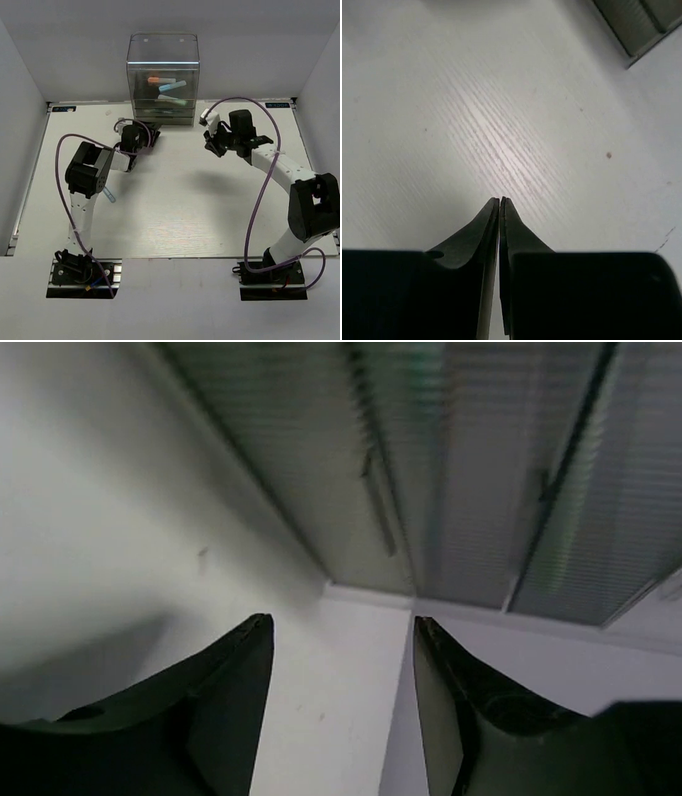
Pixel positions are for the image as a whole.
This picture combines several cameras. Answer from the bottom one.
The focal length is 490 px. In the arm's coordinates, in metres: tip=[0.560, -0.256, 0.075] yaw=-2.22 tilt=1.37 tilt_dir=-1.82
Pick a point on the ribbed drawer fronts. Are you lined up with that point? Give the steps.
Ribbed drawer fronts: at (467, 431)
Spot straight below the gripper: (179, 603)
Error right in the image ~ 0.011 m
Error up in the image ~ 0.058 m
Image right, in the arm's axes = (cos(yaw), sin(yaw)) = (cos(-2.22), sin(-2.22)) = (-0.605, -0.797)
Image up, in the arm's axes = (-sin(yaw), cos(yaw)) = (0.797, -0.605)
Move = error right * image right + error up * image up = 0.011 * (-0.605, -0.797) + 0.058 * (0.797, -0.605) = (0.040, -0.044) m
Goal = tip + move = (0.560, -0.256) + (0.040, -0.044) = (0.600, -0.300) m
Length of the move = sqrt(0.040**2 + (-0.044)**2) = 0.059 m
Lined up (within 0.02 m)? 0.059 >= 0.02, so no
